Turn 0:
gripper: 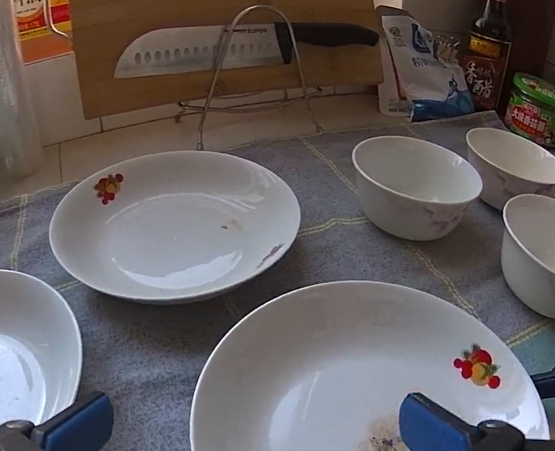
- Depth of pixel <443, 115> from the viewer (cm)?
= 56.4
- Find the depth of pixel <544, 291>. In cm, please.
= 26.4
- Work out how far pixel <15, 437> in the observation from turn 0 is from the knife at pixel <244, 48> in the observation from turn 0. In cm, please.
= 43.7
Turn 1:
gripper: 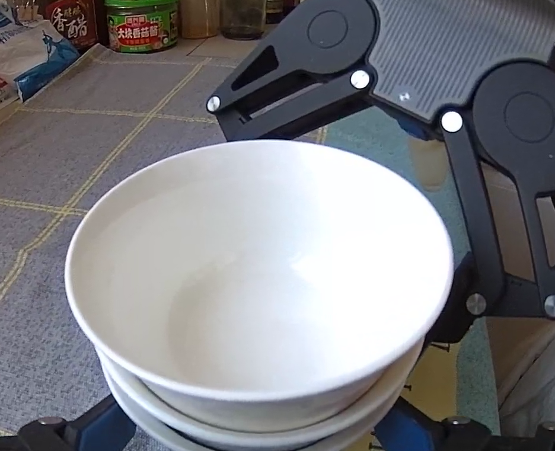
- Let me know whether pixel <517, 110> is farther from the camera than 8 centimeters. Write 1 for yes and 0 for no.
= 1
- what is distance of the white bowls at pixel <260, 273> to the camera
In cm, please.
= 16.6
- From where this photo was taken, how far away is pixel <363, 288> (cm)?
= 15.2
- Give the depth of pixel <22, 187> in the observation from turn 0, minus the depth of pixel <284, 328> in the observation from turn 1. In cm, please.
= 25.5
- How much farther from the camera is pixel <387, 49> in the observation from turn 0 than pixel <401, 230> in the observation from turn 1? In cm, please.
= 42.6
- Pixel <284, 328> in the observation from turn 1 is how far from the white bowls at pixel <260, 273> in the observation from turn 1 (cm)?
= 2.5
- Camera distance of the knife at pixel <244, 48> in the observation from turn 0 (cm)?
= 44.5
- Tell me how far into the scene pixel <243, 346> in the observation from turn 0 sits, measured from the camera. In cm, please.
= 22.4
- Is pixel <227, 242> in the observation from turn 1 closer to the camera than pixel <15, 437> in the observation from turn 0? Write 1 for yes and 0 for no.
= 0
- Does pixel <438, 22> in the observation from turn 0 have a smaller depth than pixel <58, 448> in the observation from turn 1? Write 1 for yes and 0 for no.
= 0
